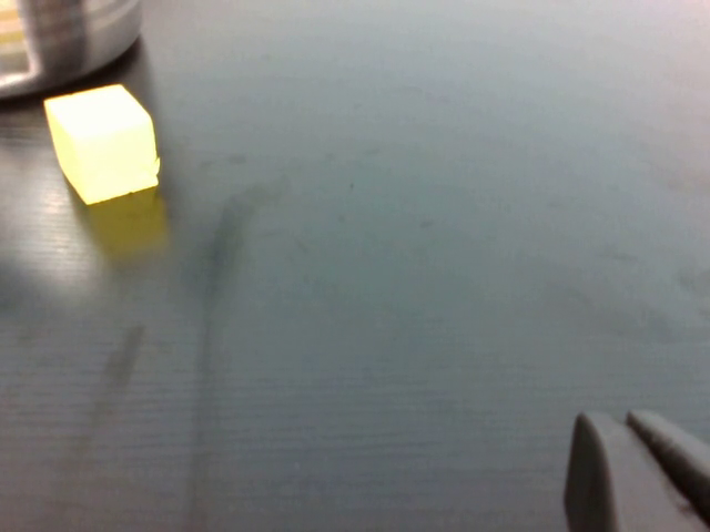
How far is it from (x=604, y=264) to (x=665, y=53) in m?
0.266

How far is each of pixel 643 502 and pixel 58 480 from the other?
192 millimetres

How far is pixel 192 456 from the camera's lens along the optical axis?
0.760 feet

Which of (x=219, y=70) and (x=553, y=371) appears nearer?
(x=553, y=371)

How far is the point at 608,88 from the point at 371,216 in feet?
0.728

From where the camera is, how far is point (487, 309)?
291 mm

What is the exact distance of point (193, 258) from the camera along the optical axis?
0.301m

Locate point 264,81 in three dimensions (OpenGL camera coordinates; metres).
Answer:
(-0.055, 0.124, -0.420)

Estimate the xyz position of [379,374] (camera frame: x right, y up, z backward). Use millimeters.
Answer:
(11, -37, -262)

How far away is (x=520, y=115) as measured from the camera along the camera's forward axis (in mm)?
414

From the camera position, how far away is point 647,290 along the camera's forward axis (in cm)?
30.8

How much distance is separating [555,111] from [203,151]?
21.7cm

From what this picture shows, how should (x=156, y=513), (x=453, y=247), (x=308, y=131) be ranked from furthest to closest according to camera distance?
(x=308, y=131) > (x=453, y=247) > (x=156, y=513)

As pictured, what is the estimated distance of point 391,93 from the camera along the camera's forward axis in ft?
1.386

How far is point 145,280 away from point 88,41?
0.182m

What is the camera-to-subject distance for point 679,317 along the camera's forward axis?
0.297 metres

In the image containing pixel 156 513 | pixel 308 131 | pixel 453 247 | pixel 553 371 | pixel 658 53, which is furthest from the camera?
pixel 658 53

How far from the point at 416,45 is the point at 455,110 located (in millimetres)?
89

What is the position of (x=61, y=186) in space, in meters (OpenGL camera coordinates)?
(-0.142, 0.046, -0.331)

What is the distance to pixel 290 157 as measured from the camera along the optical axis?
1.190ft

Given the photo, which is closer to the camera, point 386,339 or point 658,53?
point 386,339

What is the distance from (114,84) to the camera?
40.1cm

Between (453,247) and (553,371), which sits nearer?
(553,371)
